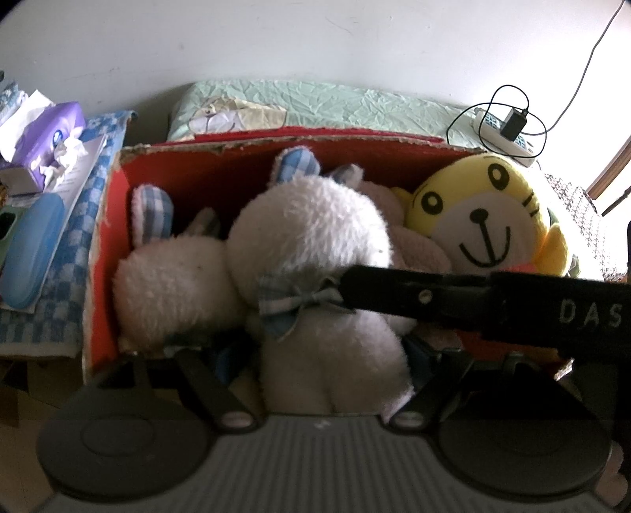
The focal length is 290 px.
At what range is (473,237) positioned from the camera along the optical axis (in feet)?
0.557

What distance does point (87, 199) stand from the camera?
0.884ft

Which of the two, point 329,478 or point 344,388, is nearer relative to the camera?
point 329,478

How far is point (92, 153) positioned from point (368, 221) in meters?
0.412

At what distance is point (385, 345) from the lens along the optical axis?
0.107m

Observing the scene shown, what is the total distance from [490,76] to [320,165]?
63.7cm

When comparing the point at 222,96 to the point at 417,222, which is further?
the point at 222,96

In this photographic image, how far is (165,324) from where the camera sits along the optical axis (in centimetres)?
10.5

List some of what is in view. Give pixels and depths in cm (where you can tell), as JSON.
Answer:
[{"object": "green bed cover", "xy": [316, 107], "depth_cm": 43.5}, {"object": "purple tissue pack", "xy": [51, 138]}, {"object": "blue case", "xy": [32, 253]}, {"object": "yellow tiger", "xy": [481, 221], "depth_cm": 16.8}, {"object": "cable", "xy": [545, 132]}, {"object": "blue checked bow", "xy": [279, 305], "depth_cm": 11.4}]

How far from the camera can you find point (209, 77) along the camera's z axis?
436 mm

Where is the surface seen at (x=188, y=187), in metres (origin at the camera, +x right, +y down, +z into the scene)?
(-0.087, -0.048, 0.170)

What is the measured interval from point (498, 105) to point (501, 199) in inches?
25.60

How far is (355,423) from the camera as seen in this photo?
6.0 centimetres

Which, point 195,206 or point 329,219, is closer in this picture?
point 329,219

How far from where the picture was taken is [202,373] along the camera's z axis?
7.7 centimetres

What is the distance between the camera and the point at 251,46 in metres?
0.405

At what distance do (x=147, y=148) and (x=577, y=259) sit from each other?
0.611m

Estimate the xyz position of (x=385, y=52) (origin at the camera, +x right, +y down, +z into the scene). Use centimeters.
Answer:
(11.7, -40.9, 45.8)
